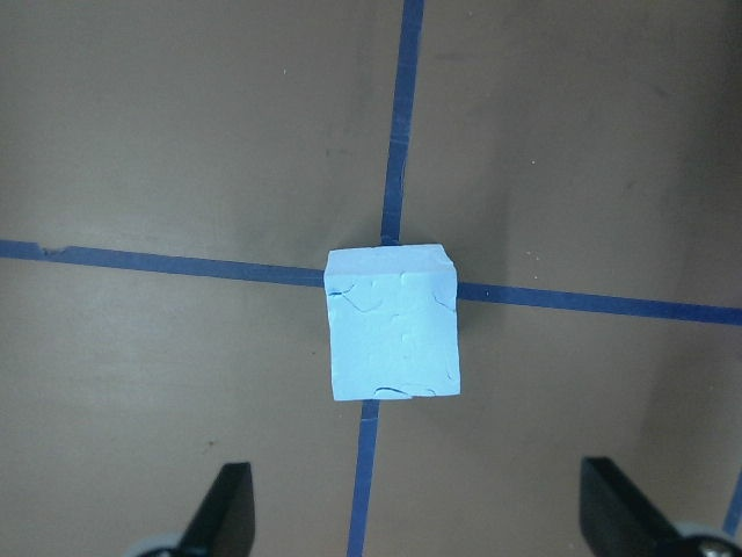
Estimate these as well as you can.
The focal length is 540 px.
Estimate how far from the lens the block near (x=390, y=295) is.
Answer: Around 238 millimetres.
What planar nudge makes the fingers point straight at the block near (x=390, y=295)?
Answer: Approximately 5 millimetres left and 41 millimetres up.
